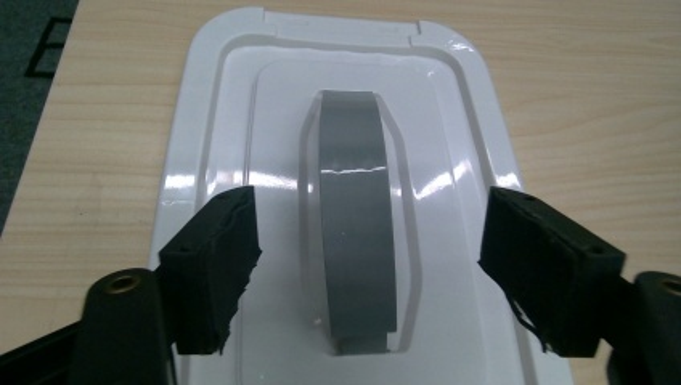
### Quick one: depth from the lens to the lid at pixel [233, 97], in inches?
7.2 in

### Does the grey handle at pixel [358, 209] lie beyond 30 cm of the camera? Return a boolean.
False

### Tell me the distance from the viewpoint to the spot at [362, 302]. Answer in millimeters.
125 mm

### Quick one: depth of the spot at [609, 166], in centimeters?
20.5 cm

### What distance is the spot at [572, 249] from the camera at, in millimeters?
69 mm

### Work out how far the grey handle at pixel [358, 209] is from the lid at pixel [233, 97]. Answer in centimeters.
10.4 cm

